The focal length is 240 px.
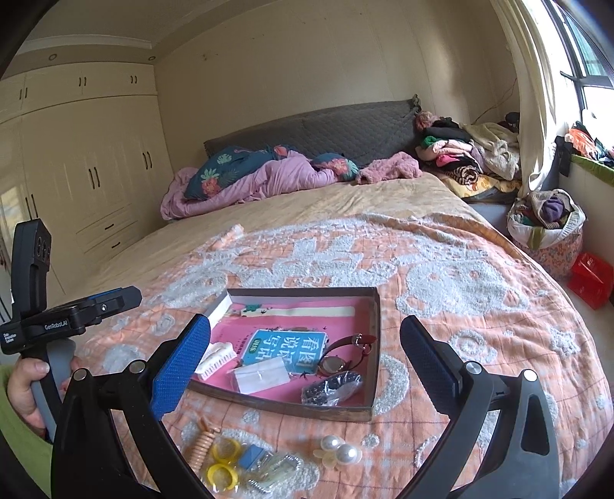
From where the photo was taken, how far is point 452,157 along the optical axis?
1.241 metres

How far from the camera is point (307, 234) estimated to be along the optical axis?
0.761 meters

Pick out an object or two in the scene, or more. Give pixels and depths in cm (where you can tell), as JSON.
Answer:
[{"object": "watch", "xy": [338, 361], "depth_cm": 29.1}, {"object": "shallow box", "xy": [374, 334]}, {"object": "wide bed", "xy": [345, 238], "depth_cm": 68.7}, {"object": "grey quilted headboard", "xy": [345, 127], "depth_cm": 182.5}, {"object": "crumpled pink duvet", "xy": [250, 180], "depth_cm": 153.0}, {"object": "full laundry basket", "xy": [543, 232]}]

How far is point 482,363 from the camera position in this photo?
22.0cm

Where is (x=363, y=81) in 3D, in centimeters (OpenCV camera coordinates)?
(54.4, -159.2, 173.5)

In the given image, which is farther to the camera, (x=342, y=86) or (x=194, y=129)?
(x=194, y=129)

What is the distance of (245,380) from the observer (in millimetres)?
274

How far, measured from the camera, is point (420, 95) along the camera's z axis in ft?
5.388

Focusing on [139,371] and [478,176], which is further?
[478,176]

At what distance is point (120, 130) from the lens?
172.2 cm

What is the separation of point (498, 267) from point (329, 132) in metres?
1.862

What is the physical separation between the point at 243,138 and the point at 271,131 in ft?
1.005

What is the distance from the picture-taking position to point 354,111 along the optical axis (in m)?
1.780

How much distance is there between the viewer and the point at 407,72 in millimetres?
1570

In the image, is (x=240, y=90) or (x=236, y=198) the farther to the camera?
(x=240, y=90)

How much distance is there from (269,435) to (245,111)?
102.60 inches

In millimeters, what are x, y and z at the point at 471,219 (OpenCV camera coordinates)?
(485, -94, 558)

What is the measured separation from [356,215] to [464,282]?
489mm
